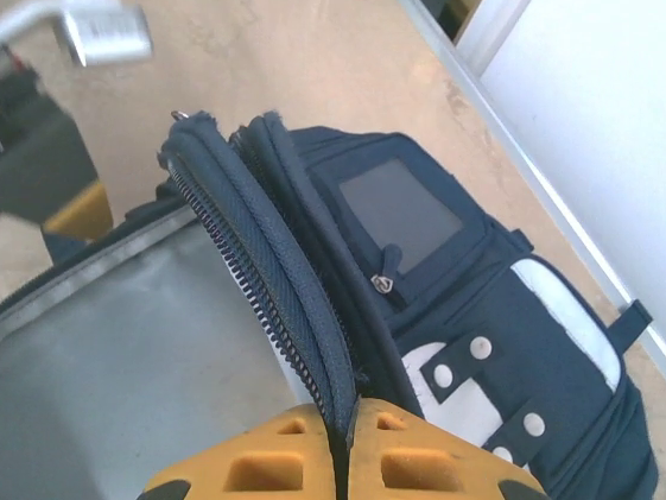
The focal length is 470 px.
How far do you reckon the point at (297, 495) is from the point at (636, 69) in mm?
541 mm

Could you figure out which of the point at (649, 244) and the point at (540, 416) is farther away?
the point at (649, 244)

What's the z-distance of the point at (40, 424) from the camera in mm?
174 mm

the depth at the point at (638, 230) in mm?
497 mm

